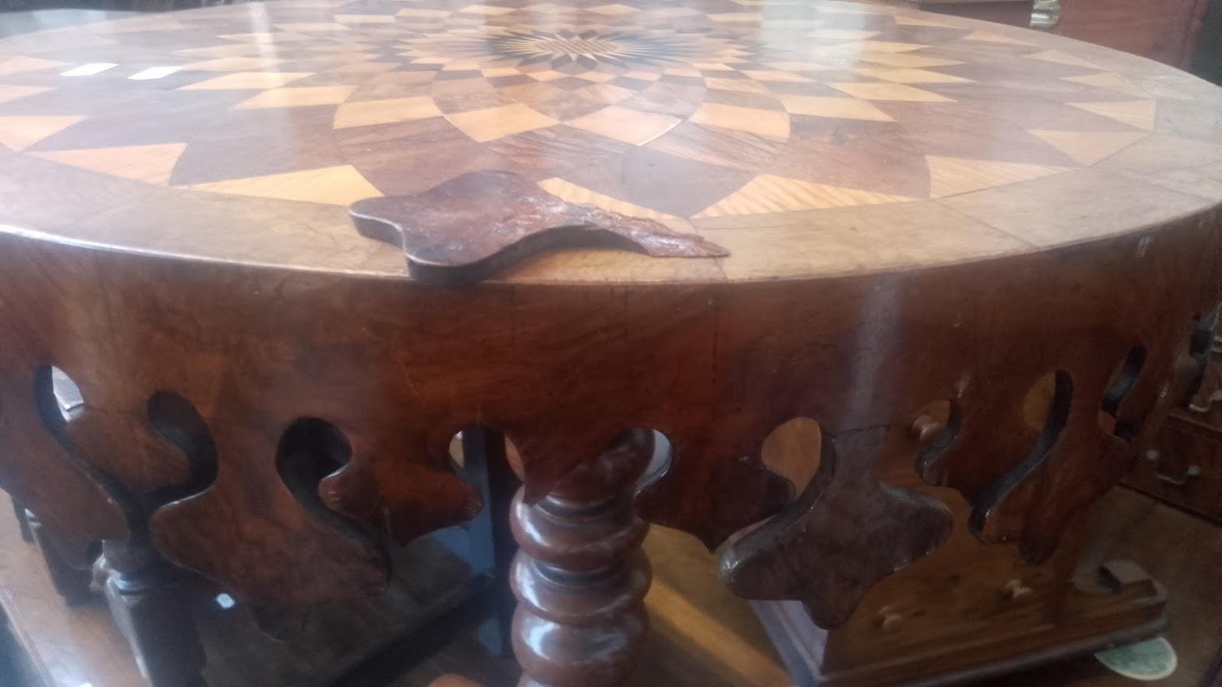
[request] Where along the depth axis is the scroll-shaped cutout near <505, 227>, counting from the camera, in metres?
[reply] Roughly 0.523 m.
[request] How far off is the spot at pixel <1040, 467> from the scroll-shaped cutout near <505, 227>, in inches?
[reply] Roughly 12.0 in.
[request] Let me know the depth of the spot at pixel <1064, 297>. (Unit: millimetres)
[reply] Roughly 539 mm.
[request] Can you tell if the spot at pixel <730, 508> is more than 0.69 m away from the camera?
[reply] No.
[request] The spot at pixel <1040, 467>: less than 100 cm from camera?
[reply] Yes.
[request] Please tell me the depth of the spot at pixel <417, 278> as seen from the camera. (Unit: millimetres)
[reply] Roughly 501 mm.
